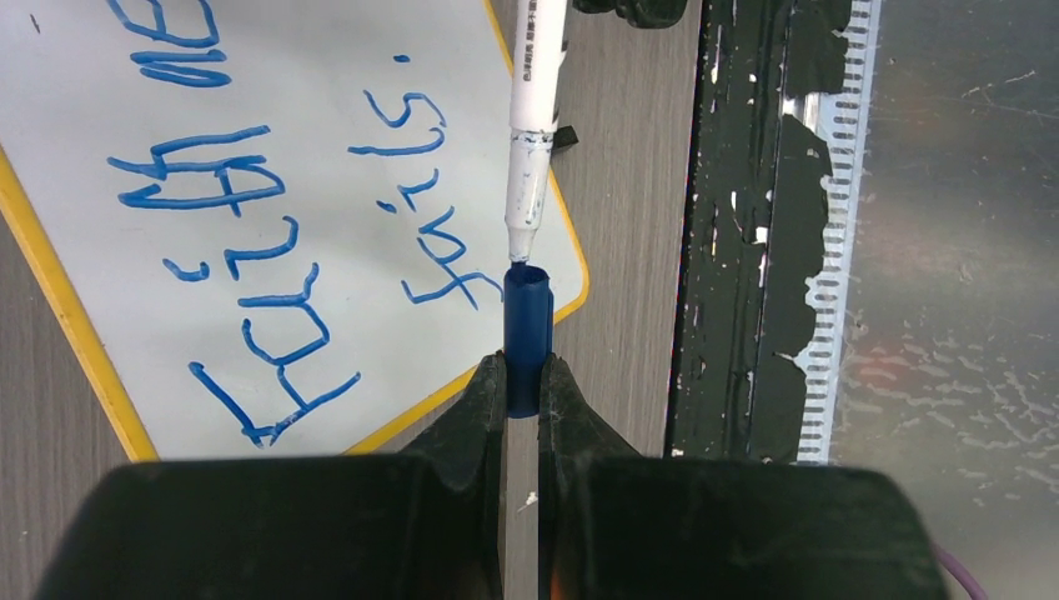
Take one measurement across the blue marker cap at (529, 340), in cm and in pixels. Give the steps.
Actual span: about 1.2 cm
Endpoints: (503, 340), (552, 340)
Span in the image = 552 - 503 = 49 px
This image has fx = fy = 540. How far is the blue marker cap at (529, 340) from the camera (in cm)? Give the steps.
Depth = focal length * actual span / span in the image = 540 * 1.2 / 49 = 13.2 cm
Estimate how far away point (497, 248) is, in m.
0.310
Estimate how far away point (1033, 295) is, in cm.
42.0
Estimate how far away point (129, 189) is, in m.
0.175
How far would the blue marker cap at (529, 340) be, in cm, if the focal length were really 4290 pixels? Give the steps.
Depth = focal length * actual span / span in the image = 4290 * 1.2 / 49 = 105.1 cm
